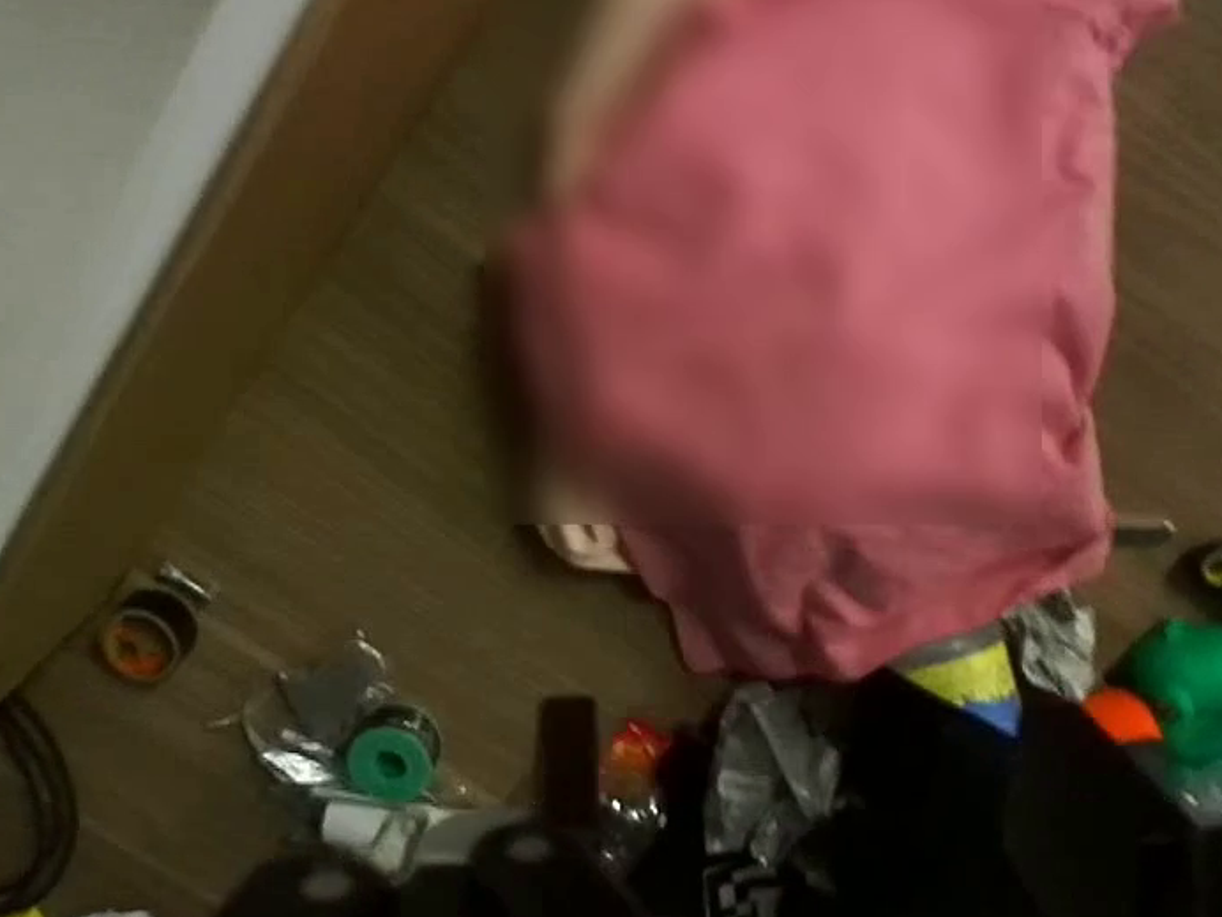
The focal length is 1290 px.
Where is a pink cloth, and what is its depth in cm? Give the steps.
Location: (834, 271)
Edge pixels: (509, 318), (1111, 318)
Apparent span = 1111 - 509 = 602 px
Real span ~ 27.9 cm
Distance from the camera = focal length * real span / apparent span = 1290 * 27.9 / 602 = 59.8 cm
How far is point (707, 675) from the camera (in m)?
0.730
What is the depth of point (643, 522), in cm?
64.9
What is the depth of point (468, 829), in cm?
74.6
